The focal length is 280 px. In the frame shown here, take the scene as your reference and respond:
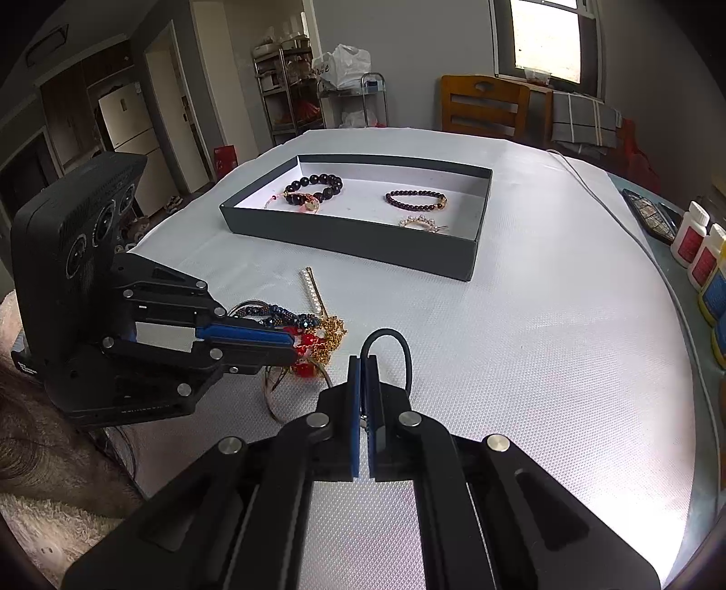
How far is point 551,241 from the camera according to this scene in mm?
247

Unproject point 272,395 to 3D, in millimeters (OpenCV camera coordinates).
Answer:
(-58, 65, 171)

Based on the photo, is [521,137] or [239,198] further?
[521,137]

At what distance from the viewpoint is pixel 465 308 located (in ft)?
0.666

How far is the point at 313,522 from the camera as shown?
113 mm

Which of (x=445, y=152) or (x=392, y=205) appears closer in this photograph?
(x=392, y=205)

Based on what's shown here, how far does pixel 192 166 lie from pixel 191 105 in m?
1.027

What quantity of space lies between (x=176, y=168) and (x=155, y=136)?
537mm

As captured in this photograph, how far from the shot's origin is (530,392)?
148mm

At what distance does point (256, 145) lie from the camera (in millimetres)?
2237

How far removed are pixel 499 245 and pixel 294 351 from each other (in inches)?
8.50

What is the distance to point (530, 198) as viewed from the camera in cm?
31.4

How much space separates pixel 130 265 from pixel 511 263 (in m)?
0.303

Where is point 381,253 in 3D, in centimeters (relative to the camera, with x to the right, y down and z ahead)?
(1.9, -3.9, 24.3)

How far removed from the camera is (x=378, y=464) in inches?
2.61

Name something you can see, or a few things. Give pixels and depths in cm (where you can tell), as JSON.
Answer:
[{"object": "black cord bracelet", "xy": [400, 344]}, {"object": "dark box", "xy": [363, 240], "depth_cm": 24.1}]

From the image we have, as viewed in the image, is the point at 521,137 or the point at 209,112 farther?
the point at 209,112

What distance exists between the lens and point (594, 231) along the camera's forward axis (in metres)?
0.252
